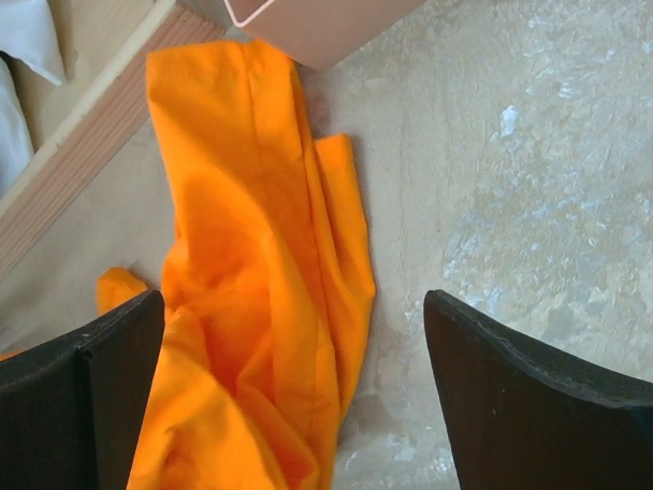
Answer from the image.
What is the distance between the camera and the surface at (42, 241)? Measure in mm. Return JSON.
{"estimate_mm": 454}
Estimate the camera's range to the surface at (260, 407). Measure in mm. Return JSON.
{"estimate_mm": 256}
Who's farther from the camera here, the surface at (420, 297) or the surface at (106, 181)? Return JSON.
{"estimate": "surface at (106, 181)"}
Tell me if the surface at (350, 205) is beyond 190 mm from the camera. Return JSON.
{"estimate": true}
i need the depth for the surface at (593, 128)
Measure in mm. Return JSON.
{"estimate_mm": 246}
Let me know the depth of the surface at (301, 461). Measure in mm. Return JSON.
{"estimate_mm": 247}
